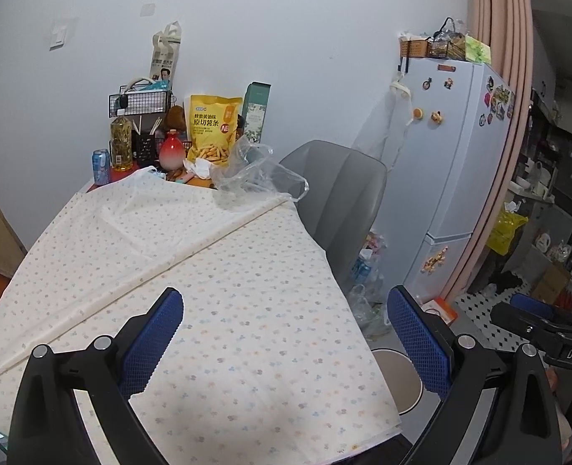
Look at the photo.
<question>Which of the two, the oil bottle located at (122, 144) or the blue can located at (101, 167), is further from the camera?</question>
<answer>The oil bottle.</answer>
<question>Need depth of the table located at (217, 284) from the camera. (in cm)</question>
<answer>43.5 centimetres.</answer>
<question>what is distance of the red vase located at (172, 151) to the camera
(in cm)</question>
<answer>82.0 centimetres.</answer>
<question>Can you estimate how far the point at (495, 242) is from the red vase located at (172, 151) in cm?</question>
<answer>179.8 centimetres.</answer>
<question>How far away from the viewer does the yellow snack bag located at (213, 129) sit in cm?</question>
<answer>86.0 centimetres.</answer>
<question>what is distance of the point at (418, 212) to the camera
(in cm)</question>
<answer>115.1 centimetres.</answer>
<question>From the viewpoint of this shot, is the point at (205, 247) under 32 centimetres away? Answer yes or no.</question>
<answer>No.</answer>
